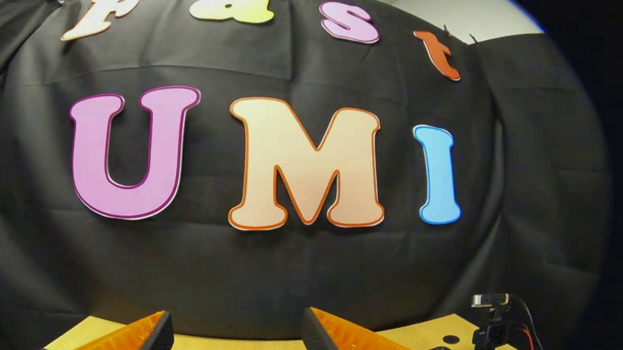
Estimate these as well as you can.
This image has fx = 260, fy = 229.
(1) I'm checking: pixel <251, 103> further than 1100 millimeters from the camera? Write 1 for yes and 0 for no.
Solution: 0
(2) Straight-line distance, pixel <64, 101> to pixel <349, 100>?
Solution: 713 millimeters.
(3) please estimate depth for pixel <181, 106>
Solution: 429 millimeters.
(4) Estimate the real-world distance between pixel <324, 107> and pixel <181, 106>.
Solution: 306 millimeters.
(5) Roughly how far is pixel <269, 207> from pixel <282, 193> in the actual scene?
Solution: 41 millimeters.
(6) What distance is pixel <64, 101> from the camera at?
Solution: 370 millimeters.
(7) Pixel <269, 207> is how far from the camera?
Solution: 470 millimeters.
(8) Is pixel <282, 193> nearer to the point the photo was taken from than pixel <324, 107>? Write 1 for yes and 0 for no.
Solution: 1
